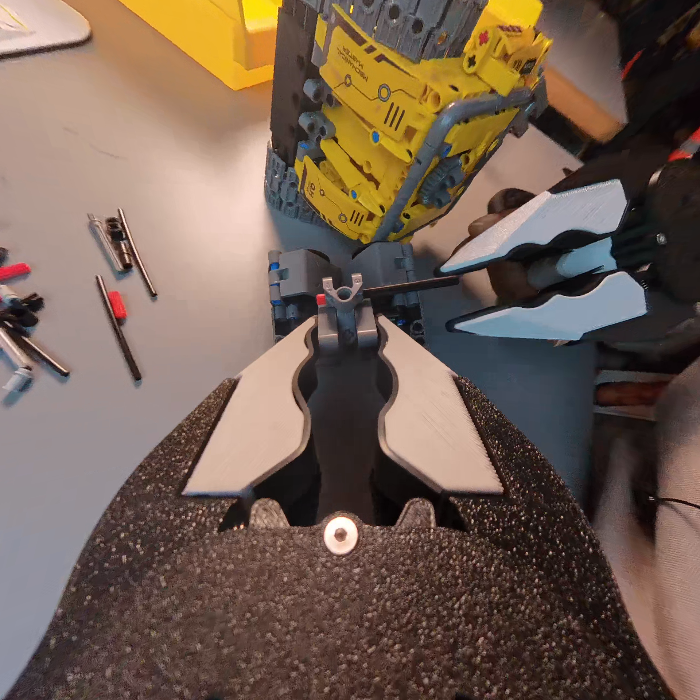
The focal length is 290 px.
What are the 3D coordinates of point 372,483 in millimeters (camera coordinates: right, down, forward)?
(12, 75, 165)

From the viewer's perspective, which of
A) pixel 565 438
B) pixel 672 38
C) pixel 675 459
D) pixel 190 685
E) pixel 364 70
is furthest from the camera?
pixel 672 38

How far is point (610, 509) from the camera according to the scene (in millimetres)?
187

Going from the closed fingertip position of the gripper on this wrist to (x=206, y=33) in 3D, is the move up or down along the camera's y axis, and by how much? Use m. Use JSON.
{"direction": "up", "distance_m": 0.245}

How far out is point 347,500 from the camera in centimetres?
15.7

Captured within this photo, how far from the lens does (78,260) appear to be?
6.41 inches

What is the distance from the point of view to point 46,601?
0.108 m

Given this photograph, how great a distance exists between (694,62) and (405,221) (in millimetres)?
1239

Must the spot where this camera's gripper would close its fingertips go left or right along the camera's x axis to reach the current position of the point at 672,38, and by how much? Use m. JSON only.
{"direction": "right", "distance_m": 2.883}

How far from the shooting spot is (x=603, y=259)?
0.166m

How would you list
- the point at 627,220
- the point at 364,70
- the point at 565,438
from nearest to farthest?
the point at 364,70
the point at 627,220
the point at 565,438

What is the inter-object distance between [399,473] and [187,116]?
1.019ft

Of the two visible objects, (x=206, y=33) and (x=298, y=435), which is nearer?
(x=298, y=435)

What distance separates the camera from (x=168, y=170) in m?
0.209

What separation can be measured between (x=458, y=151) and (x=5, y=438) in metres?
0.245

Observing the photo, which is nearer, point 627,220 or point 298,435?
point 298,435

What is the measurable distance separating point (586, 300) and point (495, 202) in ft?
0.768

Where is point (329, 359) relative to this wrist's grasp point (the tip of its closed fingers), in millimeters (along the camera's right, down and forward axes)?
(-13, 20, 26)

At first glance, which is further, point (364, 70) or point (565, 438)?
point (565, 438)

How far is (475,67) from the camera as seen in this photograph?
0.134 meters

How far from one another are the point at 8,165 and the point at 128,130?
7.6cm

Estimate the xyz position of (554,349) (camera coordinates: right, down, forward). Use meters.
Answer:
(0.188, -0.001, 0.269)

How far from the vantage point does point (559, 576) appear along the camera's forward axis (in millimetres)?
51

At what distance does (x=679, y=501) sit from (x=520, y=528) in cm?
19.4

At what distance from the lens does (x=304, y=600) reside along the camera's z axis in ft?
0.146

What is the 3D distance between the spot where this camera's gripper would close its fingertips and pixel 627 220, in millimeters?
154

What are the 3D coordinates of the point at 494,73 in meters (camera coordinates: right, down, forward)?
(0.067, -0.129, 0.137)
